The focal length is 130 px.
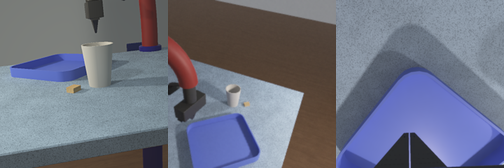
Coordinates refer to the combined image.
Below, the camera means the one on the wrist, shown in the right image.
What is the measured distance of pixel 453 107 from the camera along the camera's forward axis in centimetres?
23.6

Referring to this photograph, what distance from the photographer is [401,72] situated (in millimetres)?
208

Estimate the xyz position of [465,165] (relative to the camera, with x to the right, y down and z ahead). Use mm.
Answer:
(99, 180, 289)

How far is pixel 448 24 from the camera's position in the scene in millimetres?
191

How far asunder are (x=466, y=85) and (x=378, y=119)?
0.167 m

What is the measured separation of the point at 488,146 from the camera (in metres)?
0.275

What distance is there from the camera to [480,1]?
0.608 feet

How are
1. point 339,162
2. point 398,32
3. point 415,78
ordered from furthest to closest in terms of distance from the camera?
point 339,162 > point 415,78 > point 398,32

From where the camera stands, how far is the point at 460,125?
0.822 feet

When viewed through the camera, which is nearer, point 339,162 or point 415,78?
point 415,78

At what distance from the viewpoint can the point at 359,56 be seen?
19.3 cm

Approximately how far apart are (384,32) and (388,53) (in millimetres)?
30

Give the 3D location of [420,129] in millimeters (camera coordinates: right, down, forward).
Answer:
(1, 86, 246)

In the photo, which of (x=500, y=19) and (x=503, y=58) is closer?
(x=500, y=19)

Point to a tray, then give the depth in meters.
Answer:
(430, 122), 0.243 meters

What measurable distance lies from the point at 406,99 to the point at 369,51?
97 mm

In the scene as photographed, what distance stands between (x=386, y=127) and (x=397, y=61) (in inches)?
4.94

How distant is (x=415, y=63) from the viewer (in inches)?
8.07
